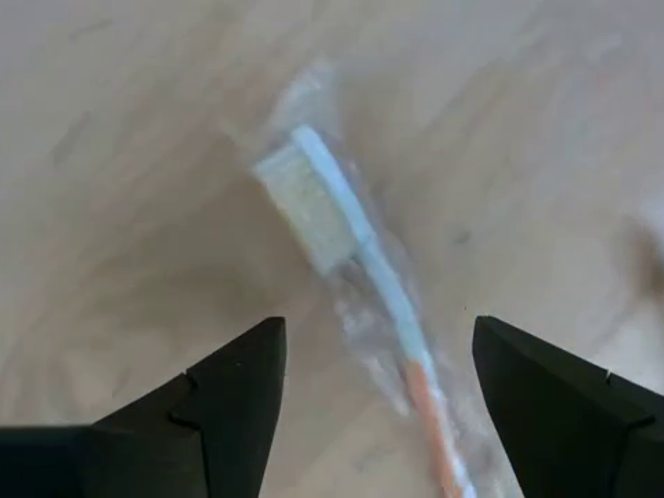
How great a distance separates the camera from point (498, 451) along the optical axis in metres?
0.152

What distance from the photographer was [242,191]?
0.107 meters

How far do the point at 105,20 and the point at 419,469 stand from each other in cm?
15.0

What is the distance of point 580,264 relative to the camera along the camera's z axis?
5.40 inches

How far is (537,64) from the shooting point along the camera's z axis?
0.379 ft

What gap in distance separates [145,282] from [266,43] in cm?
6.2

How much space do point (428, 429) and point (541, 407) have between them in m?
0.072

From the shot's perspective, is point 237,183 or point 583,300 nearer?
point 237,183

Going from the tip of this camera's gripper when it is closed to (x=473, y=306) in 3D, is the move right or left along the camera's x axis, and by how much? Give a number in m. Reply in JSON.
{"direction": "right", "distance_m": 0.031}

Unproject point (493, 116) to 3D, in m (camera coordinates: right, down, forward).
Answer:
(0.042, -0.035, 0.117)

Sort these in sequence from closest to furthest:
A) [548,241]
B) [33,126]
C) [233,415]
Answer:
[233,415] < [33,126] < [548,241]

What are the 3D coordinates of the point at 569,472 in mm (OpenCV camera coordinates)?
(37, 35, 69)

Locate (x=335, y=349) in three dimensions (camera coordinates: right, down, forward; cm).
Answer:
(0.1, 2.8, 12.5)

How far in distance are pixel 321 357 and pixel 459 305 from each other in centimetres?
4.3

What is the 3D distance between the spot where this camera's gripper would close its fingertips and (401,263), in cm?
2.2

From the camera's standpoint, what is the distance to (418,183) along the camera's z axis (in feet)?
0.384

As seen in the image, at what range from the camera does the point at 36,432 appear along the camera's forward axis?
1.41 inches

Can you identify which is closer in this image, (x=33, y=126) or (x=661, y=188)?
(x=33, y=126)

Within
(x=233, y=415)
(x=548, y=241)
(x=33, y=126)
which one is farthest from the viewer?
(x=548, y=241)

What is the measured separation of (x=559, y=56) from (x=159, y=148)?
0.103 metres

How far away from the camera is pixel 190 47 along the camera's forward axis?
96 millimetres

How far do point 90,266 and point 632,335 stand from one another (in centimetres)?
16.8

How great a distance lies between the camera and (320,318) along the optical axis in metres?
0.121

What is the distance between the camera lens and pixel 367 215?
0.116 m

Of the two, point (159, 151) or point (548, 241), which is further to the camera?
point (548, 241)

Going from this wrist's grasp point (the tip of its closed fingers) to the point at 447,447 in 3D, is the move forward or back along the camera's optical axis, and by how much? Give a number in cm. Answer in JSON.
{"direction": "forward", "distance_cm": 3.6}

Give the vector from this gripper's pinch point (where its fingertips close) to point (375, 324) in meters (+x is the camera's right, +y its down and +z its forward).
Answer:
(0.001, 0.001, 0.017)
